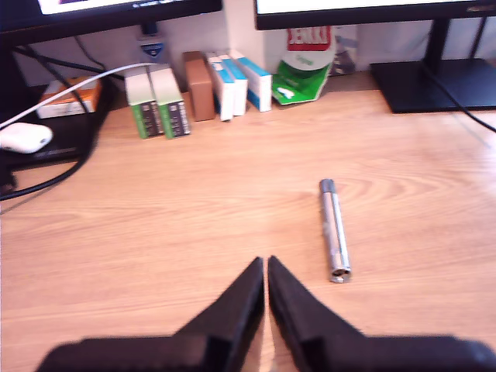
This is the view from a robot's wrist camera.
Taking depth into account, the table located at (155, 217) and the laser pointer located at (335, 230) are 17.1 cm apart.
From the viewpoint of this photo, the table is 33.9 cm away.
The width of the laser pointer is 1.7 cm.
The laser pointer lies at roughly 28.5 cm from the camera.
